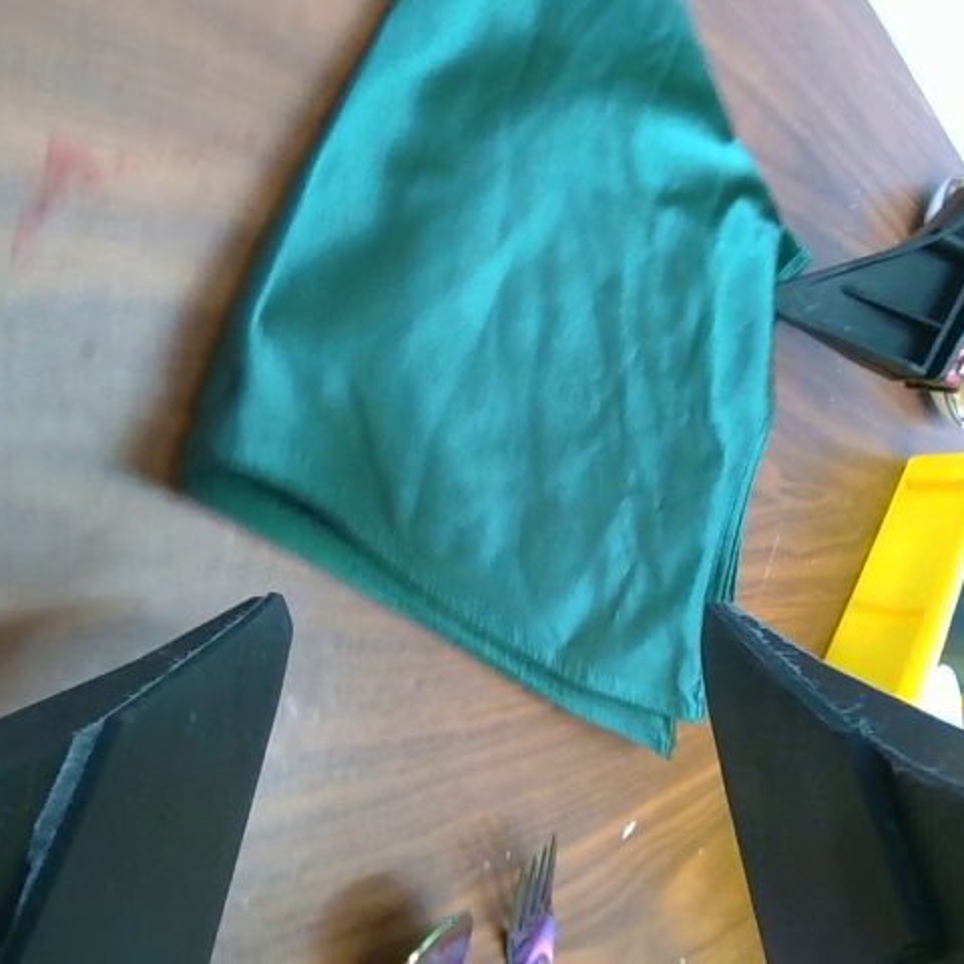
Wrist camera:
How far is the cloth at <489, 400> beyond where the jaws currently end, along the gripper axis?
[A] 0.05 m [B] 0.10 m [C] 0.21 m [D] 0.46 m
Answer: [B]
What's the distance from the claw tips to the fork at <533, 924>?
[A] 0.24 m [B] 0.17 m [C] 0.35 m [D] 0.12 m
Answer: [B]
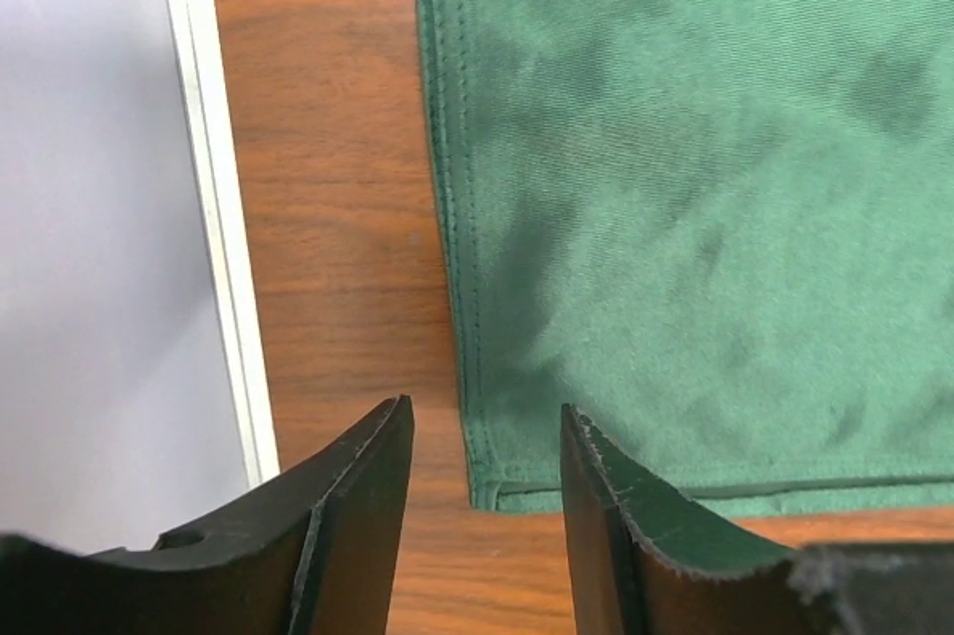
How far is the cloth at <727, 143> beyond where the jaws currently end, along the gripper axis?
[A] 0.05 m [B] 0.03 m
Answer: [A]
